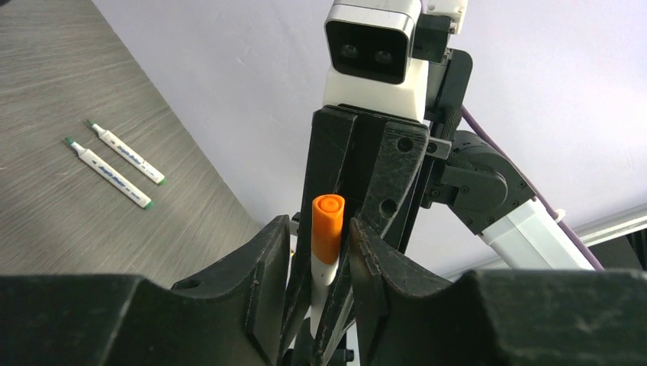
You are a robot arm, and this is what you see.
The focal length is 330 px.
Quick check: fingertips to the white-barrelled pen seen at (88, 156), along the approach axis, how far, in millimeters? 163
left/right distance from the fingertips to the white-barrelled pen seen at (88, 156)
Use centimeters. left: 24.6
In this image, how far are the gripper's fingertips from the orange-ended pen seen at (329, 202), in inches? 0.7
